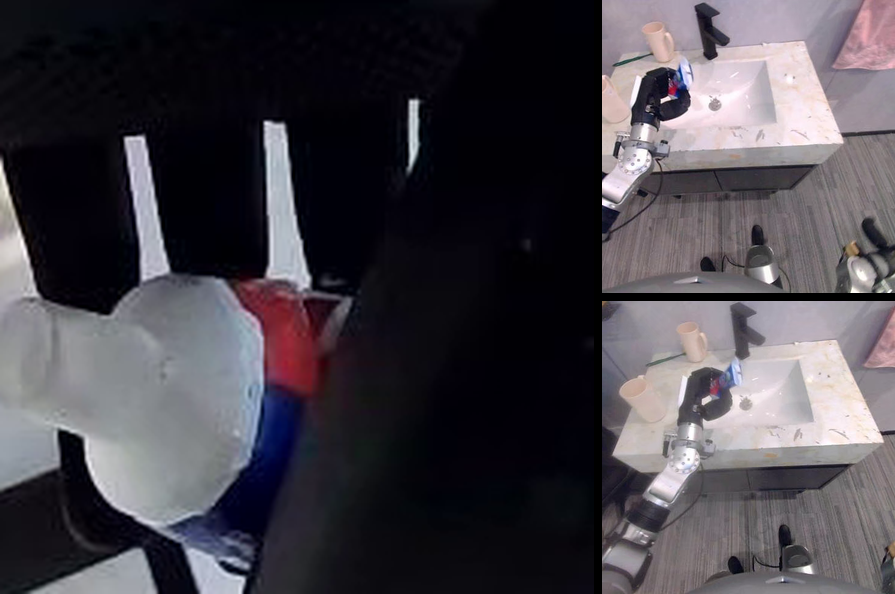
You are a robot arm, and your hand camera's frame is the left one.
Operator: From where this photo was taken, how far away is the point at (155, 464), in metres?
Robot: Approx. 0.095m.
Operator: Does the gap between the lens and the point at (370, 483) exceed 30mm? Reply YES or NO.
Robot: YES.
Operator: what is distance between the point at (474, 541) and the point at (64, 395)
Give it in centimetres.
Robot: Approx. 5.4cm.
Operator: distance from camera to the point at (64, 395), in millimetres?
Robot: Approx. 98mm.
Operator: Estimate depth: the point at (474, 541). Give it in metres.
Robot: Approx. 0.059m.
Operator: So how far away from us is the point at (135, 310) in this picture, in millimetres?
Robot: Approx. 106mm.
